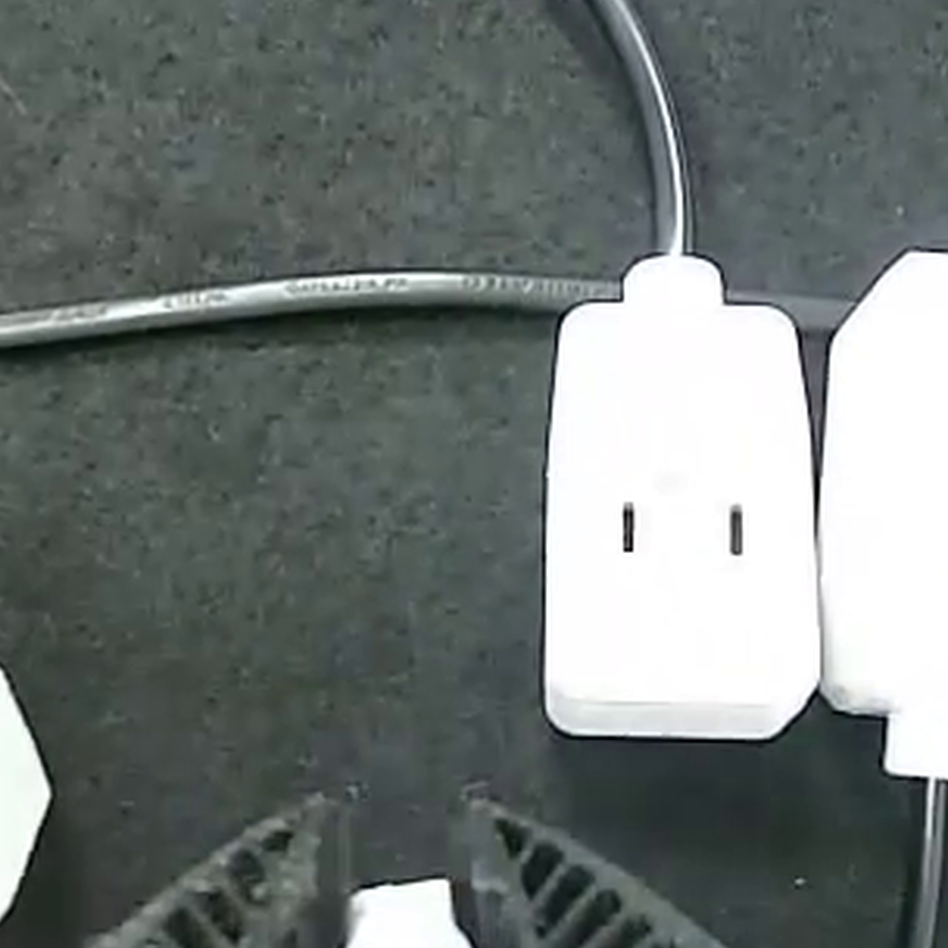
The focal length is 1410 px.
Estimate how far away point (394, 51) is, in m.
0.191
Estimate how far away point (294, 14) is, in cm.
19.2
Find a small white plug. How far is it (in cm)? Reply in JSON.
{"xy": [684, 553], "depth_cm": 15.4}
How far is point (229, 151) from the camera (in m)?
0.188
